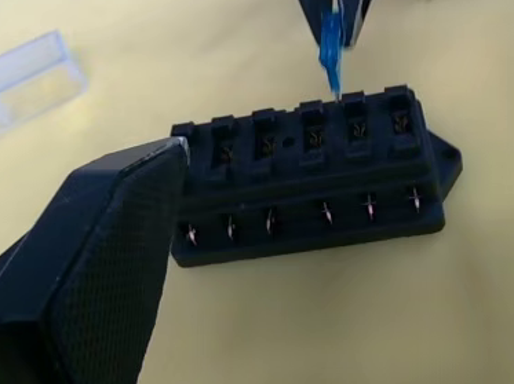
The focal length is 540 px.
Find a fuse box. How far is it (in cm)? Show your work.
Location: (310, 172)
Edges: (301, 103), (322, 248)
Apparent span = √((322 - 301)² + (248 - 103)²) = 147 px
Physical span ≈ 4.7 cm
Depth = focal length · physical span / apparent span = 540 · 4.7 / 147 = 17.3 cm
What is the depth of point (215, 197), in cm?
16.6
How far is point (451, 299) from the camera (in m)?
0.154
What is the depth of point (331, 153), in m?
0.166
